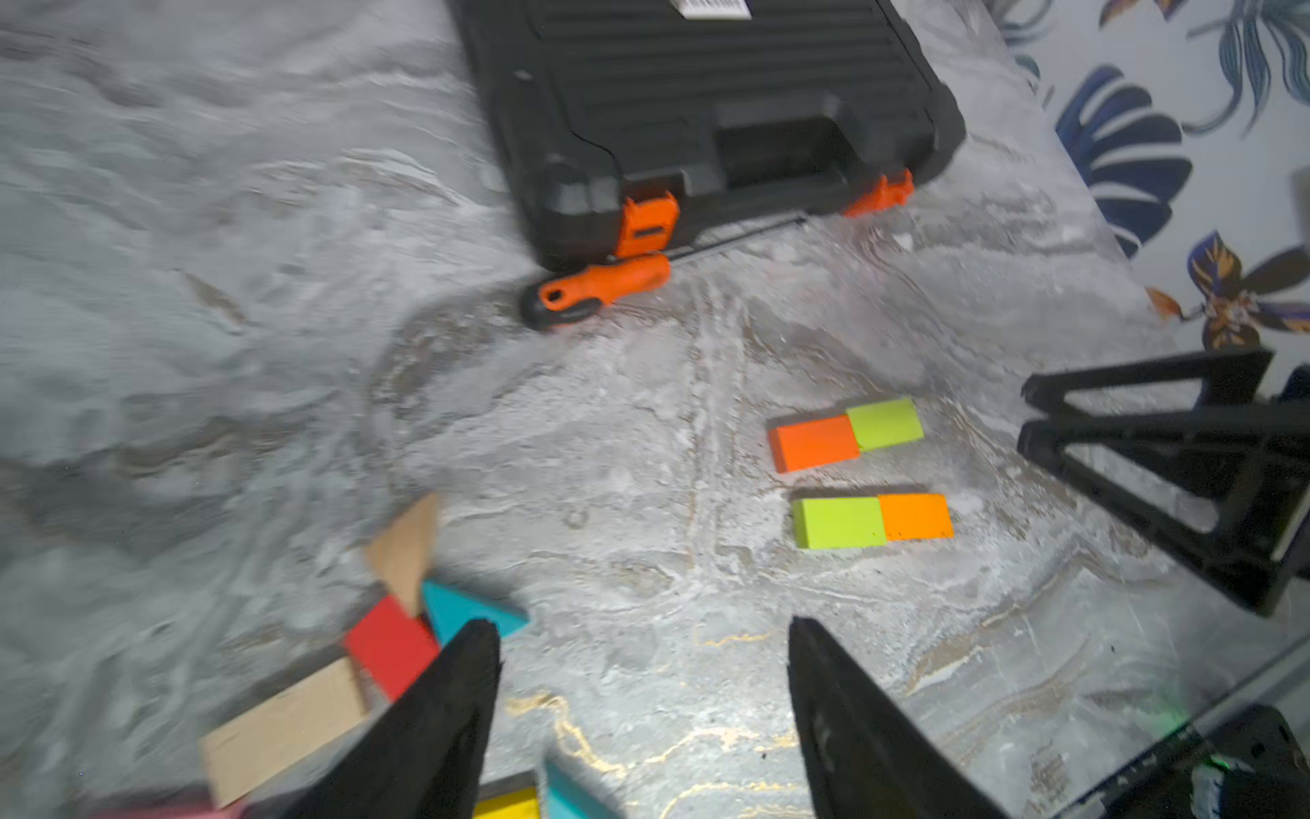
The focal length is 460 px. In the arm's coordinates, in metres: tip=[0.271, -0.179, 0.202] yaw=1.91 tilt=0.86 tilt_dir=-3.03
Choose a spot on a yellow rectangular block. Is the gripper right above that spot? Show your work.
Yellow rectangular block: pixel (288, 726)
Where the gripper would land: (562, 600)
Gap right in the picture ≈ -0.122 m
Gap up in the picture ≈ -0.047 m
Picture right, in the arm's axes = (cos(yaw), sin(yaw)) = (cos(1.91), sin(1.91)) = (-0.333, 0.943)
Picture up, in the arm's axes = (-sin(yaw), cos(yaw)) = (-0.943, -0.333)
Move = gap right · picture right + gap up · picture up = -0.122 · (-0.333, 0.943) + (-0.047) · (-0.943, -0.333) = (0.085, -0.099) m
Goal = tip + move = (0.271, -0.179) + (0.085, -0.099) = (0.356, -0.278) m
Distance to move = √(0.085² + (-0.099)²) = 0.130 m
Lined up (within 0.02 m)? 0.130 ≥ 0.02, so no
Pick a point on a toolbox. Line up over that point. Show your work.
Toolbox: pixel (671, 123)
Where the gripper would land: (562, 600)
Gap right in the picture ≈ 0.043 m
Gap up in the picture ≈ 0.260 m
Picture right, in the arm's axes = (cos(yaw), sin(yaw)) = (cos(1.91), sin(1.91)) = (-0.333, 0.943)
Picture up, in the arm's axes = (-sin(yaw), cos(yaw)) = (-0.943, -0.333)
Move = gap right · picture right + gap up · picture up = 0.043 · (-0.333, 0.943) + 0.260 · (-0.943, -0.333) = (-0.259, -0.046) m
Goal = tip + move = (0.271, -0.179) + (-0.259, -0.046) = (0.012, -0.225) m
Distance to move = √((-0.259)² + (-0.046)²) = 0.263 m
Lined up already (within 0.02 m)? 0.263 ≥ 0.02, so no
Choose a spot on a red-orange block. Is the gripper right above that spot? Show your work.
Red-orange block: pixel (807, 445)
Where the gripper would land: (562, 600)
Gap right in the picture ≈ 0.158 m
Gap up in the picture ≈ 0.091 m
Picture right, in the arm's axes = (cos(yaw), sin(yaw)) = (cos(1.91), sin(1.91)) = (-0.333, 0.943)
Picture up, in the arm's axes = (-sin(yaw), cos(yaw)) = (-0.943, -0.333)
Move = gap right · picture right + gap up · picture up = 0.158 · (-0.333, 0.943) + 0.091 · (-0.943, -0.333) = (-0.138, 0.119) m
Goal = tip + move = (0.271, -0.179) + (-0.138, 0.119) = (0.133, -0.060) m
Distance to move = √((-0.138)² + 0.119²) = 0.182 m
Lined up (within 0.02 m)? 0.182 ≥ 0.02, so no
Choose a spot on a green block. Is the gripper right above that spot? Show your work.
Green block: pixel (834, 521)
Where the gripper would land: (562, 600)
Gap right in the picture ≈ 0.173 m
Gap up in the picture ≈ 0.044 m
Picture right, in the arm's axes = (cos(yaw), sin(yaw)) = (cos(1.91), sin(1.91)) = (-0.333, 0.943)
Picture up, in the arm's axes = (-sin(yaw), cos(yaw)) = (-0.943, -0.333)
Move = gap right · picture right + gap up · picture up = 0.173 · (-0.333, 0.943) + 0.044 · (-0.943, -0.333) = (-0.099, 0.148) m
Goal = tip + move = (0.271, -0.179) + (-0.099, 0.148) = (0.172, -0.031) m
Distance to move = √((-0.099)² + 0.148²) = 0.178 m
Lined up (within 0.02 m)? 0.178 ≥ 0.02, so no
